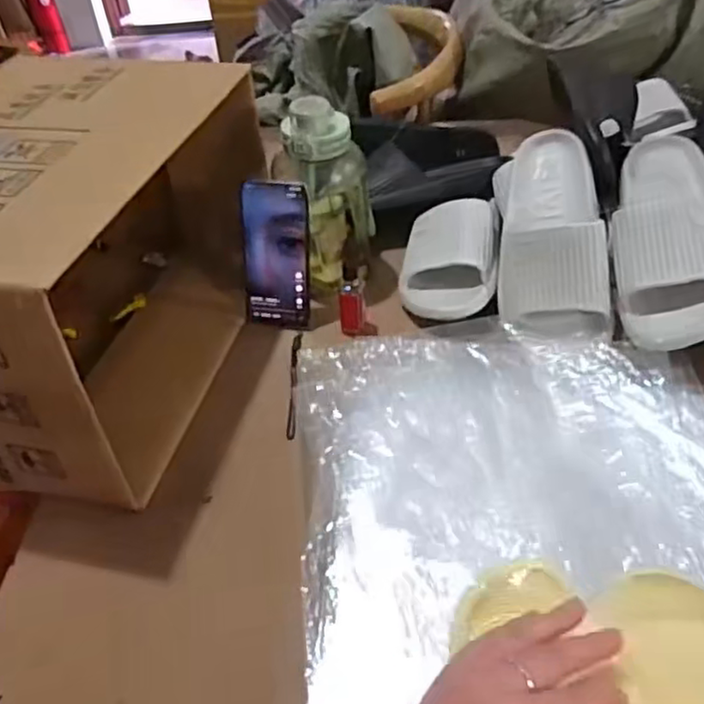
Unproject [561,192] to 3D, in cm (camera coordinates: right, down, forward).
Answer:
(24.2, -18.4, 77.7)

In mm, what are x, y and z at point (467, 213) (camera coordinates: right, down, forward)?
(136, -163, 788)

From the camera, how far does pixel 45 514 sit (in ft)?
1.979

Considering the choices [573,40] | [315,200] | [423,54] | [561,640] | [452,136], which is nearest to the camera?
[561,640]

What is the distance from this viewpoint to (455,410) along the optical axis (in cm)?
62.7

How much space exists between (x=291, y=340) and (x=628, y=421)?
14.23 inches

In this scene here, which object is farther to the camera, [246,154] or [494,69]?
[494,69]

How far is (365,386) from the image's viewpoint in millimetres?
647

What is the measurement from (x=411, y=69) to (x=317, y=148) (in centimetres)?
65.2

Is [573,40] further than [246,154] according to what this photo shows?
Yes

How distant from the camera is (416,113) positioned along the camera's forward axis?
4.031ft

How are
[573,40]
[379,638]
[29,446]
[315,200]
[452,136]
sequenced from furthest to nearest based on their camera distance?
[573,40], [452,136], [315,200], [29,446], [379,638]

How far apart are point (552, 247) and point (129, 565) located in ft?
1.752

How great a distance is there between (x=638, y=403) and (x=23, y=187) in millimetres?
561

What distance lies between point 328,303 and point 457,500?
328 mm

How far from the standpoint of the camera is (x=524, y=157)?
0.811 m

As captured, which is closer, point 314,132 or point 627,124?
point 314,132

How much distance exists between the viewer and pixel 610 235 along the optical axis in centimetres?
72.0

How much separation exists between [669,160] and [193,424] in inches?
23.68

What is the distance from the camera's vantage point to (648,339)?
650 mm

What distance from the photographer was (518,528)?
0.540 meters

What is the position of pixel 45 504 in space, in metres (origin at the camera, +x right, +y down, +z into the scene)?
(-0.275, 0.137, 0.604)

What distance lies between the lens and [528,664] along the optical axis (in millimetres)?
353
